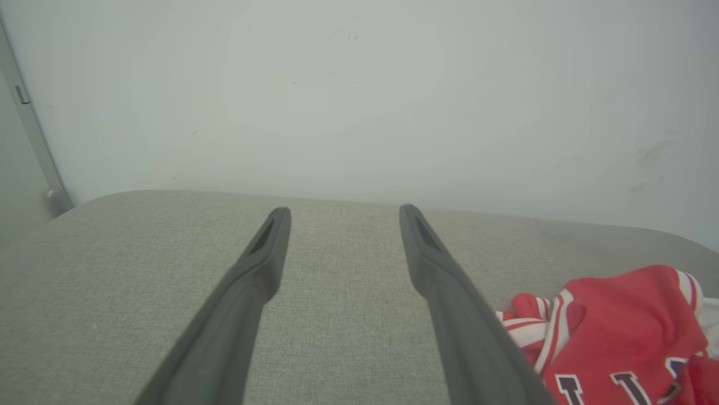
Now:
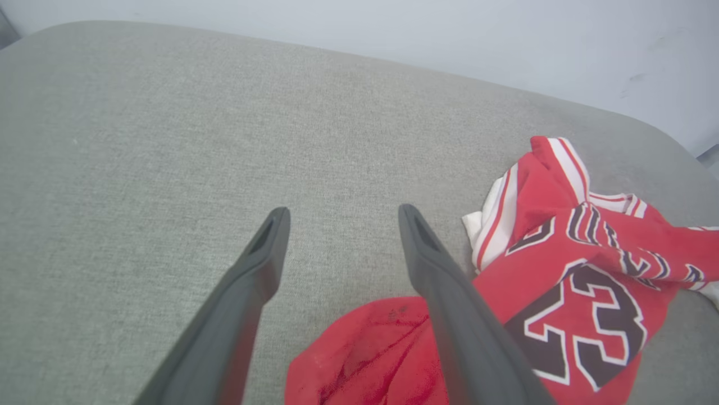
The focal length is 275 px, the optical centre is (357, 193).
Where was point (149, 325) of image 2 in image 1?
out of view
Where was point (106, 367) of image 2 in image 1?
out of view
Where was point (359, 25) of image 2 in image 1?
[367, 173]
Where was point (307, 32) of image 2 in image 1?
[322, 183]
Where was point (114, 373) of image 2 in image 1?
out of view
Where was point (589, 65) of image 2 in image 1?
[587, 183]
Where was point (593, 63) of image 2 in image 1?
[590, 180]
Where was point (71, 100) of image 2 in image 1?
[100, 278]
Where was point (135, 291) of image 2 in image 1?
out of view
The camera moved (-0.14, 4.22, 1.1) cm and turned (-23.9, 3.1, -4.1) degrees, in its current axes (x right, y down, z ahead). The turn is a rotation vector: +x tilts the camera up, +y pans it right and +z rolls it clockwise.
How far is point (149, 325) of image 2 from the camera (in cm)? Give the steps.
Match in image 1: out of view, so can't triangulate
Depth ≈ 15.5 cm
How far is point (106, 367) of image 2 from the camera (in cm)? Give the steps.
Match in image 1: out of view, so can't triangulate
Depth ≈ 14.1 cm
